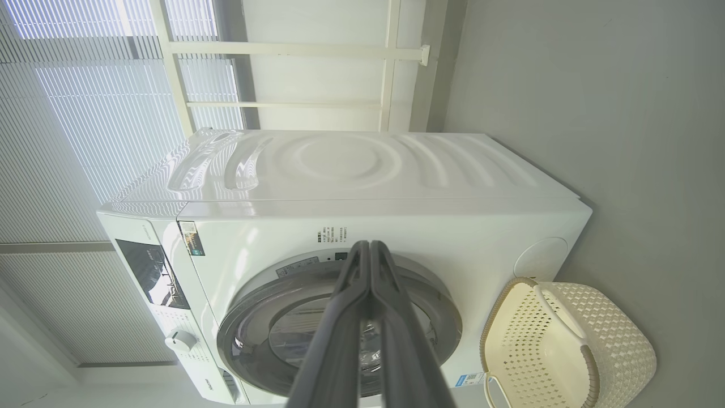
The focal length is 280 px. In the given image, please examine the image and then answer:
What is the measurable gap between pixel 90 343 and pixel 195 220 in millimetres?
2411

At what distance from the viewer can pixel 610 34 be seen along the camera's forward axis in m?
0.458

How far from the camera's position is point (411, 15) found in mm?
1162

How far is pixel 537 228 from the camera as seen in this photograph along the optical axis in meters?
0.493

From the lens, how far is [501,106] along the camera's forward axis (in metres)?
0.792

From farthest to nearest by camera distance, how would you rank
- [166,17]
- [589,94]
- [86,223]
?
[86,223], [166,17], [589,94]

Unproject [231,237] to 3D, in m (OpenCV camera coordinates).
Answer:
(-0.202, 0.021, 0.439)

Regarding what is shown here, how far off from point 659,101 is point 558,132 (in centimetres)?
20.4

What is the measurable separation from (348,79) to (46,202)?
1798mm

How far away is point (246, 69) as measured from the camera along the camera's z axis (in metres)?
1.228

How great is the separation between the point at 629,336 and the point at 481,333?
300 mm

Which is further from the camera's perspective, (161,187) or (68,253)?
(68,253)

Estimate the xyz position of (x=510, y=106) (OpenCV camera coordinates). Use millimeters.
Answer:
(412, -323, 756)

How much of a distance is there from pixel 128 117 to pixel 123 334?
1511mm

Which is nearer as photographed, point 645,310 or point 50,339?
point 645,310

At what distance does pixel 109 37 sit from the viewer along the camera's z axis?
1.136m

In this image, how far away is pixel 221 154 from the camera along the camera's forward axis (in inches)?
24.77

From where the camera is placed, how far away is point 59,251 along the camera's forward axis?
1.568 meters

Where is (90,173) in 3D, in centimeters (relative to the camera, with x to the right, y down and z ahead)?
(-142.5, -27.0, 142.9)

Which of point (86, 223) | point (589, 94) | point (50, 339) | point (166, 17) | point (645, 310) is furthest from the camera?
point (50, 339)

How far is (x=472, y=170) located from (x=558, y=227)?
20.2 cm

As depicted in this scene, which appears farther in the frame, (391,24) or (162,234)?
(391,24)

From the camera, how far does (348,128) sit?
1.414 meters
